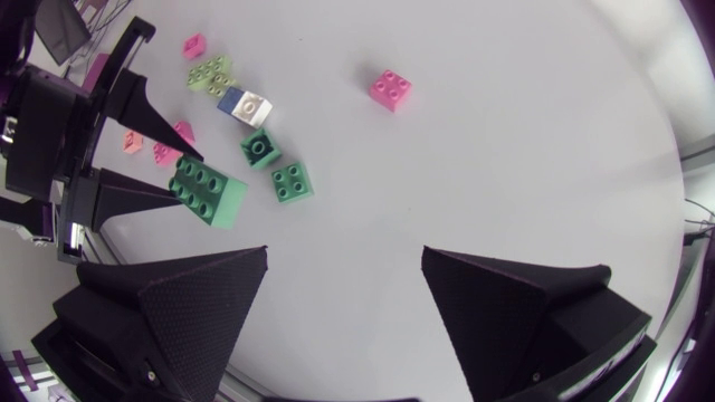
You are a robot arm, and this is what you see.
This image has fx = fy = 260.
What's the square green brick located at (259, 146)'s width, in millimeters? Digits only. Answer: 32
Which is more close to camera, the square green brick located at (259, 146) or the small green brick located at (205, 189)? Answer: small green brick
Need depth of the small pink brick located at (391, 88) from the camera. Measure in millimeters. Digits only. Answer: 234
